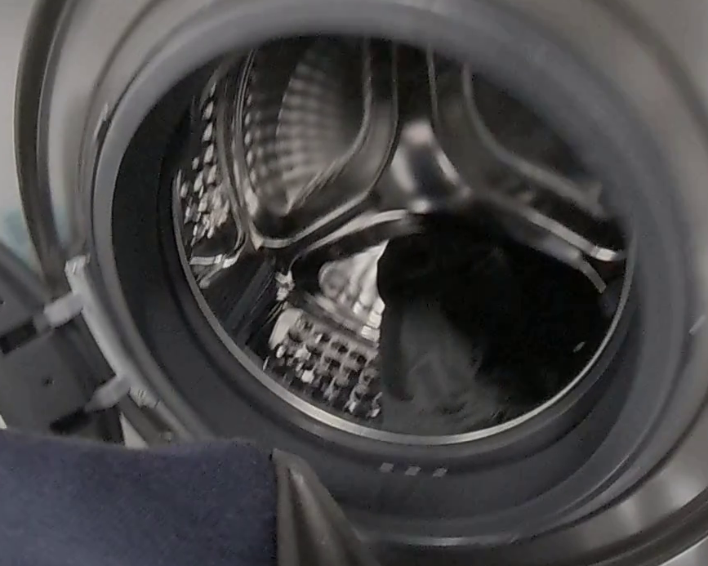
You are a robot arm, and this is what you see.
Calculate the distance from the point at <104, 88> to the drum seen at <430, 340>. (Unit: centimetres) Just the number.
31.3
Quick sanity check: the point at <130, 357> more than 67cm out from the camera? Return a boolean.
False
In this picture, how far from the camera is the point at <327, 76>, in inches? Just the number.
17.2
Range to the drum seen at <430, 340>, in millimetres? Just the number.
374
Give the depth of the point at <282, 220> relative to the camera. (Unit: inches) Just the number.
21.6
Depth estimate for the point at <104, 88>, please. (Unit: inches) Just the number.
7.4
